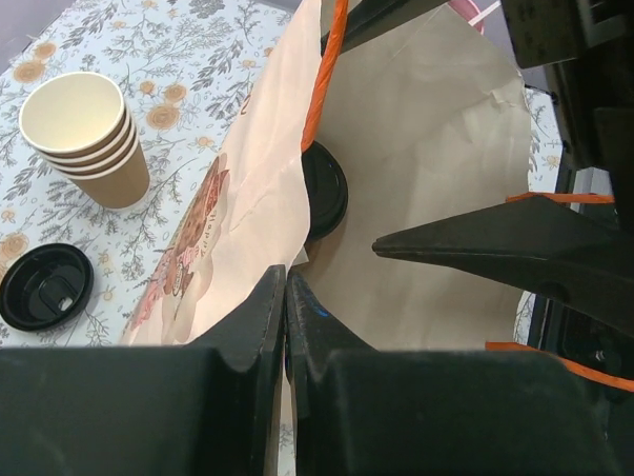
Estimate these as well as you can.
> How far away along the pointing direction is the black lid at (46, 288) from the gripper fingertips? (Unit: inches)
5.2
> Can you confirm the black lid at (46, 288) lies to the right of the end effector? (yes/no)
No
